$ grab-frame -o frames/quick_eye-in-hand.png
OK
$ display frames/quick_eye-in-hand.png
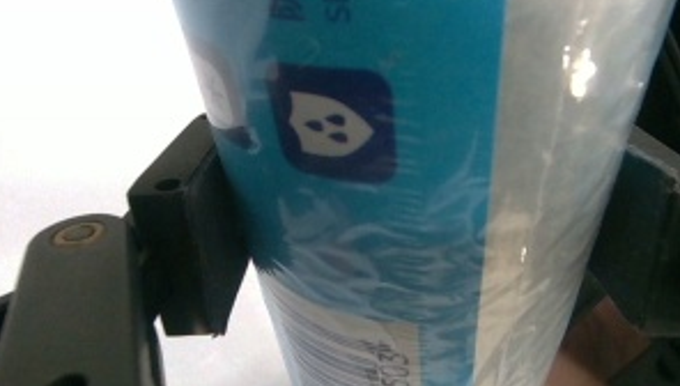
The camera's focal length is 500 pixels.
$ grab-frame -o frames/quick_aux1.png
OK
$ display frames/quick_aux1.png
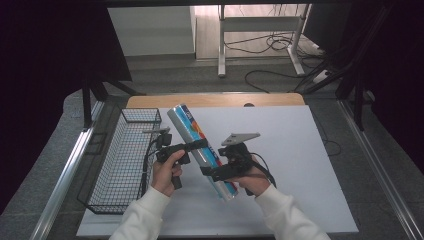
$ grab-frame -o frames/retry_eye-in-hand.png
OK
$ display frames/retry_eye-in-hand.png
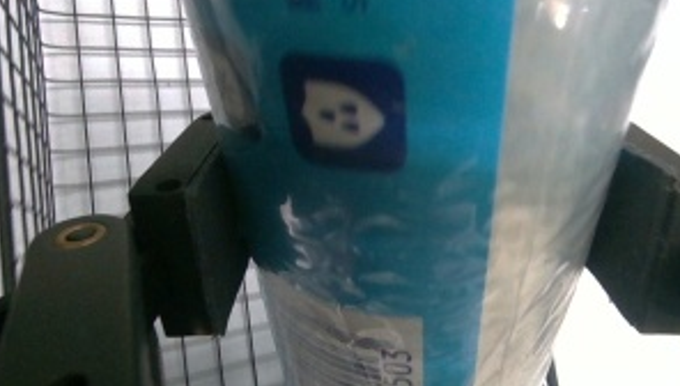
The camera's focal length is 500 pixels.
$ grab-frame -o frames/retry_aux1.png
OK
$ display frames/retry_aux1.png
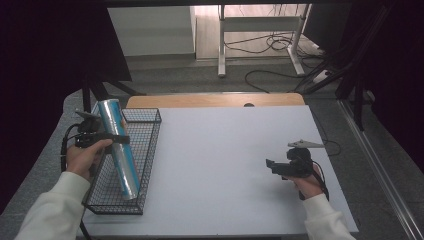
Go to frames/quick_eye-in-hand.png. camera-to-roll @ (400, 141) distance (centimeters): 6.1
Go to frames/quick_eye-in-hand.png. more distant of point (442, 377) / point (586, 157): point (442, 377)
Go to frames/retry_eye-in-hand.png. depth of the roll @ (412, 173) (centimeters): 6.4
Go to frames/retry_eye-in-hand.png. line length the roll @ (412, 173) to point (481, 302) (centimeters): 2.8
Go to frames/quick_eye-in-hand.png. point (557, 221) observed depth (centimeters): 7.2
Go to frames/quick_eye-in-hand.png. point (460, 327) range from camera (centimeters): 8.0
